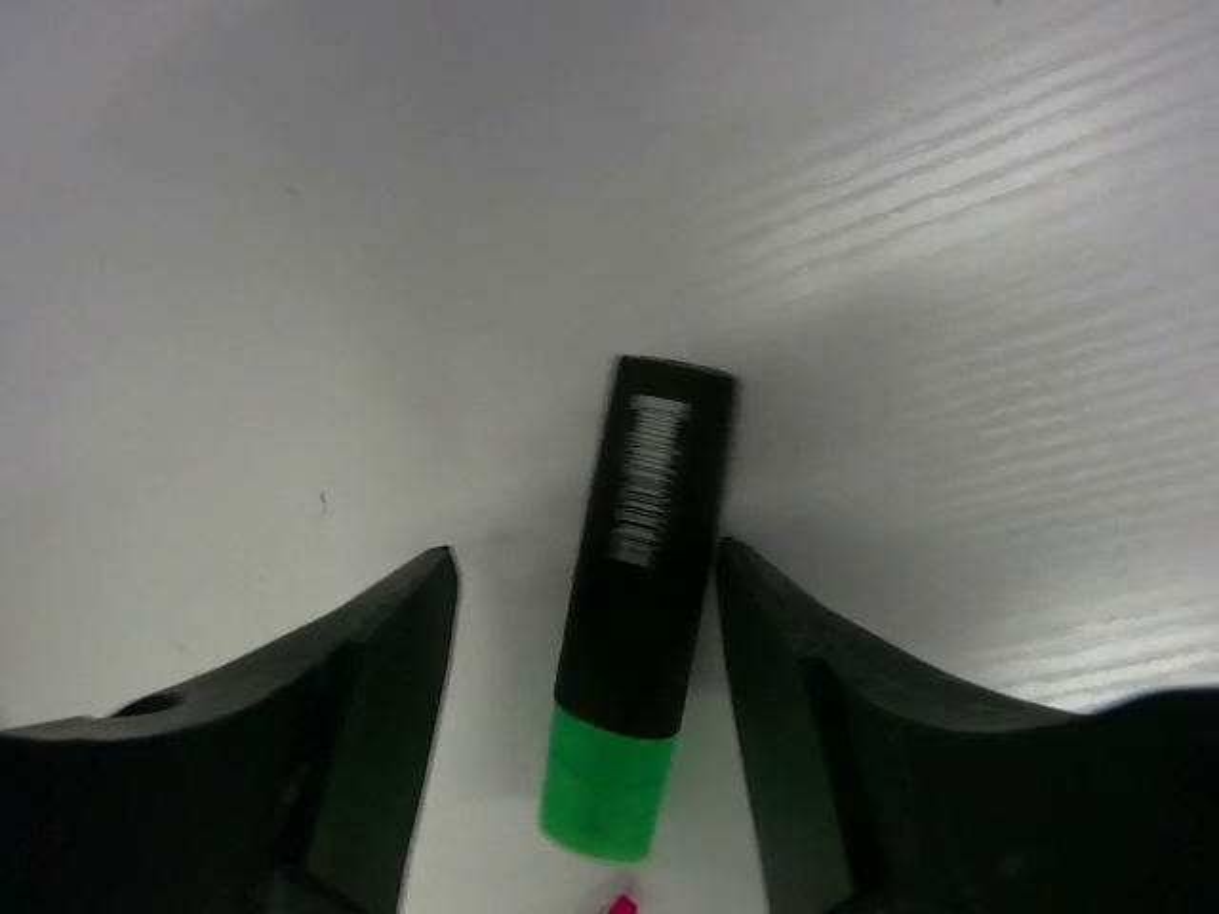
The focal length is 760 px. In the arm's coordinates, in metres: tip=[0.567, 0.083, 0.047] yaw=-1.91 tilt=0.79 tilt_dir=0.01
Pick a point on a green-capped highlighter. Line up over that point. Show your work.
Green-capped highlighter: at (658, 476)
Going straight down, the gripper lands at: (586, 559)
Gap right in the picture ≈ 0.015 m
Gap up in the picture ≈ 0.017 m
Picture right, in the arm's axes = (cos(yaw), sin(yaw)) = (cos(-1.91), sin(-1.91)) = (-0.333, -0.943)
Picture up, in the arm's axes = (-sin(yaw), cos(yaw)) = (0.943, -0.333)
Move = gap right × picture right + gap up × picture up = 0.015 × (-0.333, -0.943) + 0.017 × (0.943, -0.333) = (0.011, -0.020) m
Target = tip + move = (0.567, 0.083) + (0.011, -0.020) = (0.578, 0.063) m
Distance to move = √(0.011² + (-0.020)²) = 0.023 m
Lined up already (within 0.02 m)? 0.023 ≥ 0.02, so no
